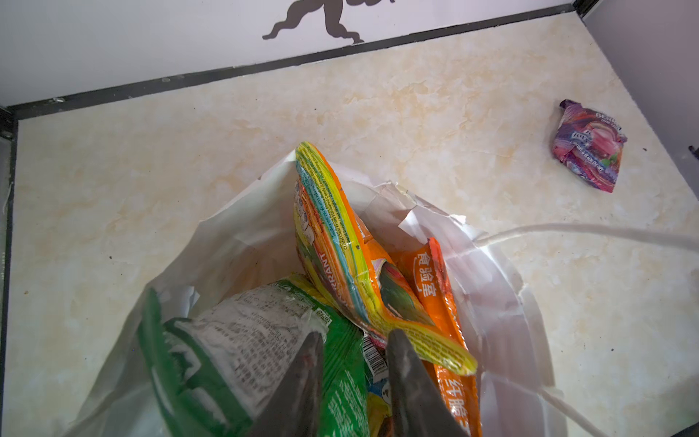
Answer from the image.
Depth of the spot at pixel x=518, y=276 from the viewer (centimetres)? 13.6 cm.
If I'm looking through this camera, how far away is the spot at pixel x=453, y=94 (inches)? 18.5 in.
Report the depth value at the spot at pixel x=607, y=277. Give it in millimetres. 397 mm.
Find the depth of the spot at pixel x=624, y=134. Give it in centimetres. 47.4 cm.
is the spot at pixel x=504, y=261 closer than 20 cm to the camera Yes.
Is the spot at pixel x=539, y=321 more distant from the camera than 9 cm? Yes.
